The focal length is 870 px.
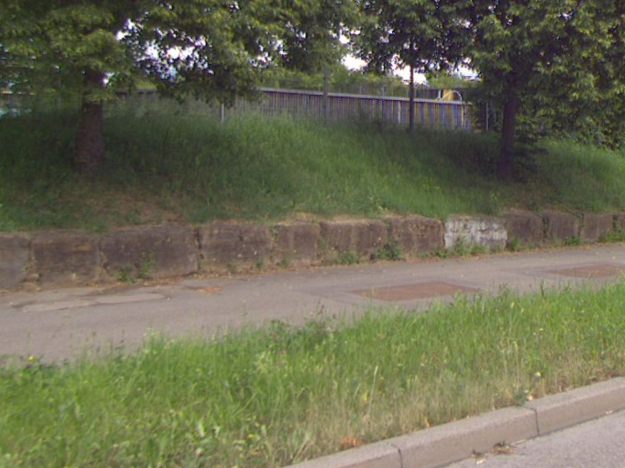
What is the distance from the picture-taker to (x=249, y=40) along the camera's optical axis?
37.8ft

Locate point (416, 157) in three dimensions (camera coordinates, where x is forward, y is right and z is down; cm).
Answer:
(1765, 214, -151)

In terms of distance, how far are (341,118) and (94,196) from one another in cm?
724

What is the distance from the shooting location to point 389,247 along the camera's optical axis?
1449 cm

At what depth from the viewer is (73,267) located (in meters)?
11.6

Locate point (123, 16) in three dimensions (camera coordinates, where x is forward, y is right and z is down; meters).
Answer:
(10.68, -2.29, -2.55)

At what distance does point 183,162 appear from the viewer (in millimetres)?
14713

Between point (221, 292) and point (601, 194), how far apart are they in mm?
11343

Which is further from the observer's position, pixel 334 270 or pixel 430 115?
pixel 430 115

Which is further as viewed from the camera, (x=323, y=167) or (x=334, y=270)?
(x=323, y=167)

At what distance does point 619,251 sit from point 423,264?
14.2ft

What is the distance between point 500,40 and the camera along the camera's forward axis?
1534cm

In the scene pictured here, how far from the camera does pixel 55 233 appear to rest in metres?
11.6

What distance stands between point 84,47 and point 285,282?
12.4ft

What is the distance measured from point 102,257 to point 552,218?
8969 millimetres

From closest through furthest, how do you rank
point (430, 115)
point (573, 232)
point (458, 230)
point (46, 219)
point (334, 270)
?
point (46, 219) → point (334, 270) → point (458, 230) → point (573, 232) → point (430, 115)

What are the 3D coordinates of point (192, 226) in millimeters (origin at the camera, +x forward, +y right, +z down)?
(12697, -1678, -121)

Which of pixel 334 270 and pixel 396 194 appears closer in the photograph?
pixel 334 270

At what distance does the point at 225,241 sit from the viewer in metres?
12.7

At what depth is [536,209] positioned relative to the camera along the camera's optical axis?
17009 mm

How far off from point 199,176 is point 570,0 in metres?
6.93

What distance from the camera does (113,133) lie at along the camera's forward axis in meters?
14.9

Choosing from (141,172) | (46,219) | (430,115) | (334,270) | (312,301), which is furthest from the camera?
(430,115)
